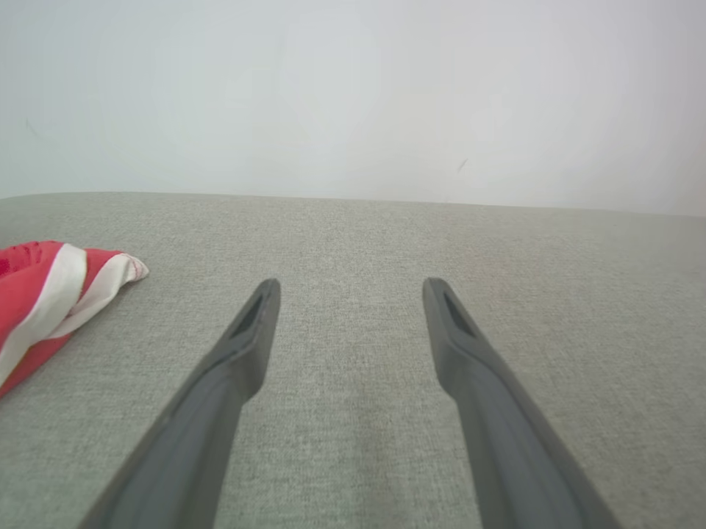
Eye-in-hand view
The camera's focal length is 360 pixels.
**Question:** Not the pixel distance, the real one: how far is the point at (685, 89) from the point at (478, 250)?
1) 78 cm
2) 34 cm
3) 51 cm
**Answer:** 3

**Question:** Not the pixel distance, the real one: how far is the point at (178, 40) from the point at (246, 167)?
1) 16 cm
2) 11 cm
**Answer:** 1

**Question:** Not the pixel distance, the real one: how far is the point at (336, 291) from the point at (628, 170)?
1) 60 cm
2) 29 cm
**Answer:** 1

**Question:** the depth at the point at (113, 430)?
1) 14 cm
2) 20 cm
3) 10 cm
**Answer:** 1

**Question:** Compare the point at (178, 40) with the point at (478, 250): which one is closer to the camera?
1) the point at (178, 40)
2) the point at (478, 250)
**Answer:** 2

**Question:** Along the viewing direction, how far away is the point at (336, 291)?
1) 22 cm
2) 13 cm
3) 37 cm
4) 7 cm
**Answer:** 1

